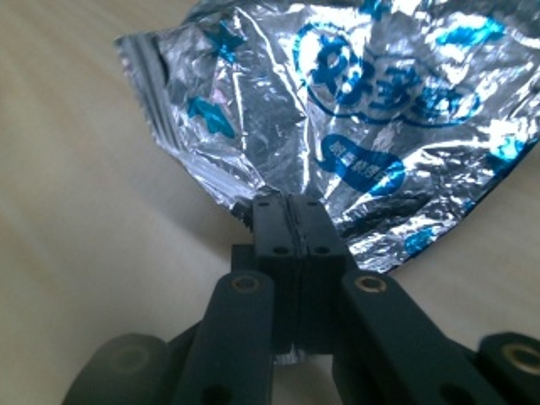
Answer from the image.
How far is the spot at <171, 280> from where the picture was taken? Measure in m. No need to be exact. Approx. 0.11 m.
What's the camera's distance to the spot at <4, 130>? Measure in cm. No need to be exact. Approx. 14 cm.
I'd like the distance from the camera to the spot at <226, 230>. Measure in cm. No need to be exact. Approx. 11 cm.
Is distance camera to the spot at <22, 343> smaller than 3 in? No.
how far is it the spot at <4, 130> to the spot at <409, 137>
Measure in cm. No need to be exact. Approx. 15 cm.
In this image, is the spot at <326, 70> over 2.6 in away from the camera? Yes.
